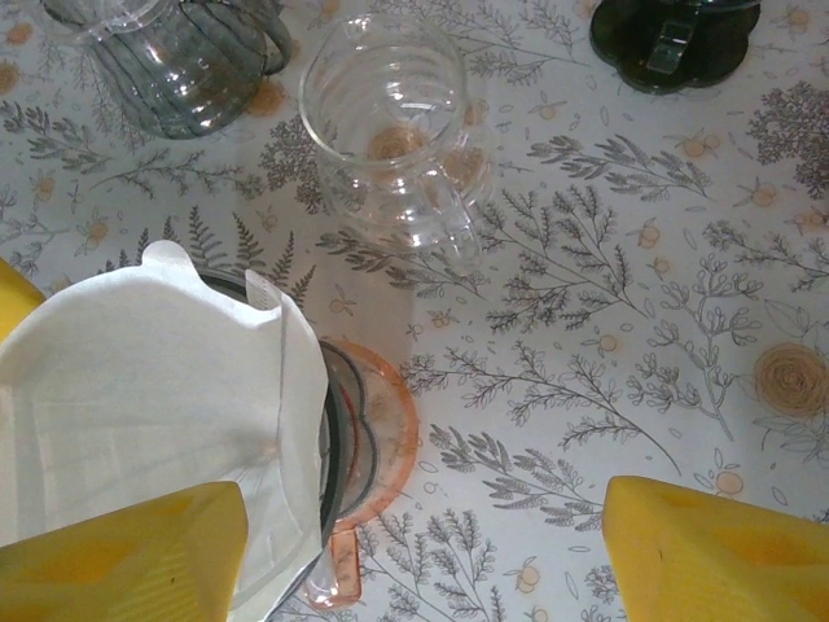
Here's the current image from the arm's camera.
Ignoring sideways offset, the orange saucer at pixel 395,428 is ahead of the fingertips along the tool axis by 16.6 centimeters.
Centering the tool tip on the dripper at pixel 332,447 calls for a sideways translation of 2.4 centimeters left.
The dripper at pixel 332,447 lies at roughly 13.6 centimeters from the camera.
Taken left-right from the claw, the orange saucer at pixel 395,428 is located 1.3 centimeters left.
